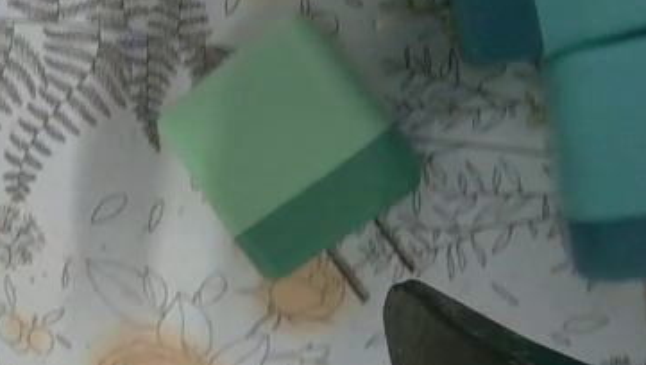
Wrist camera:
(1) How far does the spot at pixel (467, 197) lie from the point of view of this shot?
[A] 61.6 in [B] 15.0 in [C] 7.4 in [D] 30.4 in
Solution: C
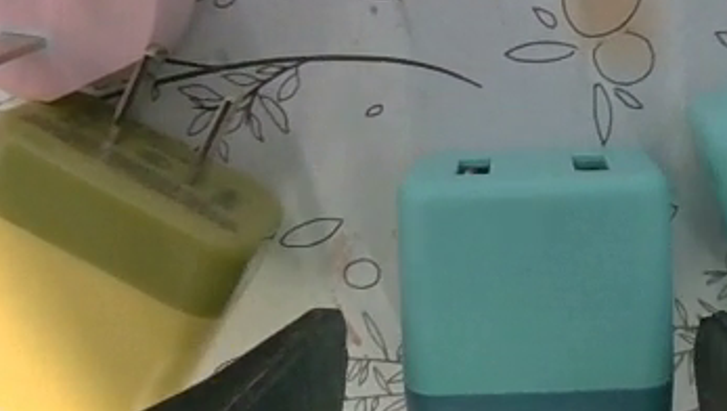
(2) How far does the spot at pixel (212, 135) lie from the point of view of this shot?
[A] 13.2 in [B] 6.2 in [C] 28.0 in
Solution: B
